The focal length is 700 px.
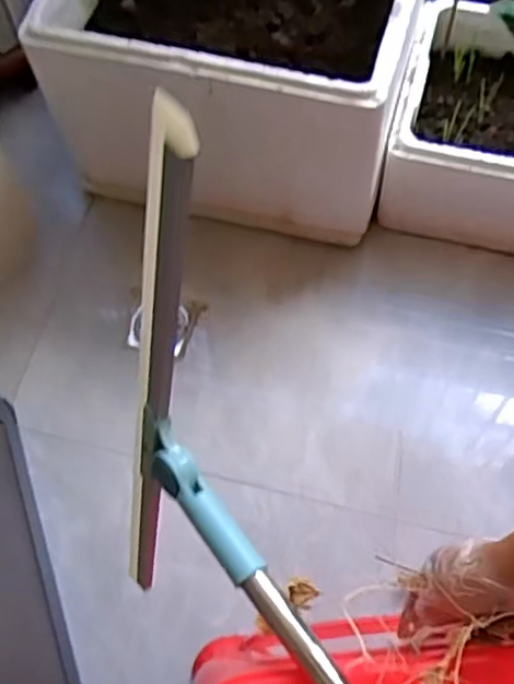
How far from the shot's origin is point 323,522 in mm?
971

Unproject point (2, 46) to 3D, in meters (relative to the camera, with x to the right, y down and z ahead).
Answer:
(-0.406, -0.457, 1.238)

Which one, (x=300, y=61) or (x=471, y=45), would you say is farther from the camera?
(x=471, y=45)

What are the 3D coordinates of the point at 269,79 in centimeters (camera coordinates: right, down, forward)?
(1.7, -30.7, 92.0)

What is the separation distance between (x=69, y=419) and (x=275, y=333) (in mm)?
344

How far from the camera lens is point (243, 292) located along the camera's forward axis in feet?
3.715

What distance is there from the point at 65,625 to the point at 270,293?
0.592 metres

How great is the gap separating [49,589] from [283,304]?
0.558 metres

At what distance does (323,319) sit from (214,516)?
68.5 centimetres

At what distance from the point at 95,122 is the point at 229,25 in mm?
230

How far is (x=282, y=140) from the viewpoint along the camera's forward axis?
3.251 feet

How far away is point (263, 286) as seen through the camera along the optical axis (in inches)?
44.99

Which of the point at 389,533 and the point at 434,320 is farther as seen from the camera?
the point at 434,320

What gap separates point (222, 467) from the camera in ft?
3.307

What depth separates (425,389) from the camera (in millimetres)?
1096

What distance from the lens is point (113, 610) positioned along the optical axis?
967 millimetres

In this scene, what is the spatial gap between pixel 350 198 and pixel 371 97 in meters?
0.180

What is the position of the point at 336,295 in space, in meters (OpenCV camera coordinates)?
(0.127, -0.065, 1.136)

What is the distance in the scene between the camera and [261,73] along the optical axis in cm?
92.1

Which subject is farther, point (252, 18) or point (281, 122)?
point (252, 18)

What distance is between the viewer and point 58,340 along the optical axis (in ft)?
3.821
